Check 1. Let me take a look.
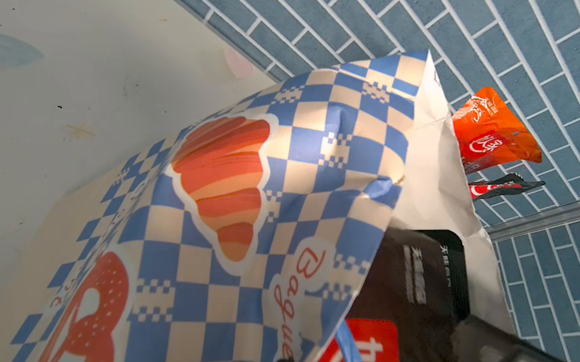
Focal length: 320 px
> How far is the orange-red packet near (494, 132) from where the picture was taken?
Approximately 40.6 cm
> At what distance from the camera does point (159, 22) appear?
Approximately 43.1 cm
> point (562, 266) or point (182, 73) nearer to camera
Point (182, 73)
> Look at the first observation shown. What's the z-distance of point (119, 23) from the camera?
Approximately 39.1 cm
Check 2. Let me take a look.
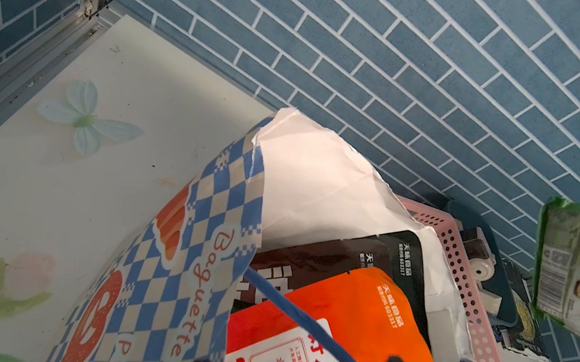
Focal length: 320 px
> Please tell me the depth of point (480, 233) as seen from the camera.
Approximately 67.7 cm
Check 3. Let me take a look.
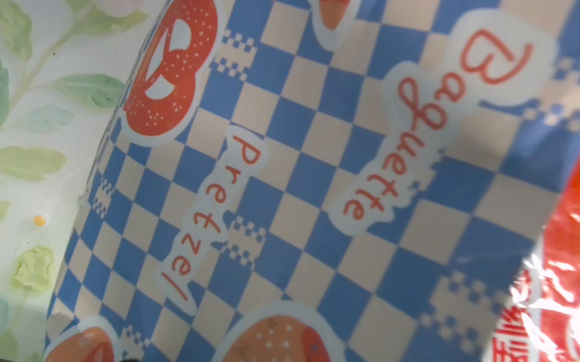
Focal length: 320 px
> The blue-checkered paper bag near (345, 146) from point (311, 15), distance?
Approximately 3.4 cm
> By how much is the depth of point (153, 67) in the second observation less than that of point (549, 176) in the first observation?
19.8 cm
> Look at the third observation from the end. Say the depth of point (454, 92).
Approximately 57.5 cm
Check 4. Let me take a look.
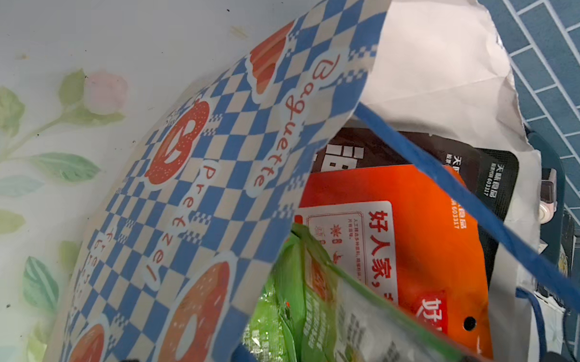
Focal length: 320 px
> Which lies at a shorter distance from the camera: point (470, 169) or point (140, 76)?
Point (470, 169)
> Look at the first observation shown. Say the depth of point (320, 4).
Approximately 47.4 cm
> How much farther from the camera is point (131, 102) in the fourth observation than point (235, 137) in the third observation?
25.9 cm
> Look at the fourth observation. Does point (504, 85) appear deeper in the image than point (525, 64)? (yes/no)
No
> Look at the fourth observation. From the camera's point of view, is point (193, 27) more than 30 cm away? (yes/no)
Yes
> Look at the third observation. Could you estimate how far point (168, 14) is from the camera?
Approximately 11.0 cm
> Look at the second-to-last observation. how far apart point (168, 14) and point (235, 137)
Approximately 5.2 cm
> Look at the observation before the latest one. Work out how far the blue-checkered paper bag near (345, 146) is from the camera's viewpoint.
Approximately 7.6 cm
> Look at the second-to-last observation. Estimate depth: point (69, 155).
Approximately 26.3 cm
